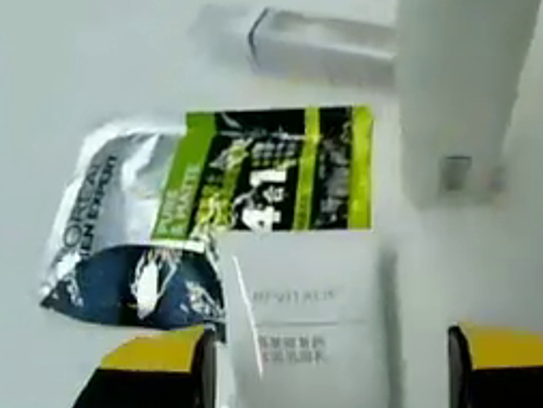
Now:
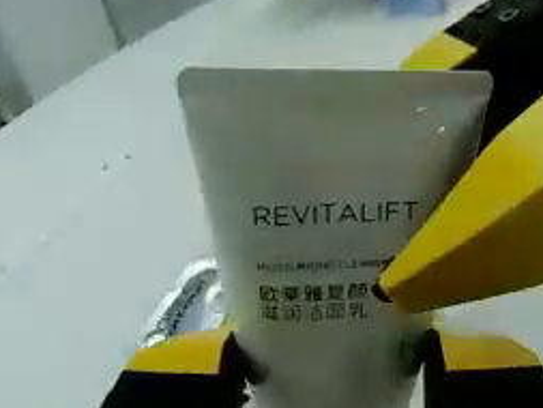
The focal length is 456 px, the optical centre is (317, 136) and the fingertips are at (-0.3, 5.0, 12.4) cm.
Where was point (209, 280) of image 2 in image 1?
[121, 153]
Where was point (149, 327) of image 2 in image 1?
[56, 239]
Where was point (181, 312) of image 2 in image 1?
[93, 208]
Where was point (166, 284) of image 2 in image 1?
[65, 180]
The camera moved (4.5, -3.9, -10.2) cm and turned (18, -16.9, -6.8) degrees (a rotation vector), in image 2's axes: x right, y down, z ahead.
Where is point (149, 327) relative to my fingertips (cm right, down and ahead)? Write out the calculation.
In image 1: (56, 239)
Lens distortion: too large to triangulate
Estimated depth ≈ 31.0 cm
Right of the camera ≈ -12.9 cm
Down from the camera ≈ 14.7 cm
From the fingertips = (right, down, depth) - fingertips = (-12.9, 14.7, 31.0) - (-0.3, 5.0, 12.4) = (-12.6, 9.7, 18.6) cm
Between the fingers? no
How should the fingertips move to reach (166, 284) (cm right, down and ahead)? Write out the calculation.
In image 1: (65, 180)
Lens distortion: too large to triangulate
Estimated depth ≈ 35.1 cm
Right of the camera ≈ -12.6 cm
Down from the camera ≈ 12.4 cm
From the fingertips = (right, down, depth) - fingertips = (-12.6, 12.4, 35.1) - (-0.3, 5.0, 12.4) = (-12.3, 7.4, 22.7) cm
Between the fingers? no
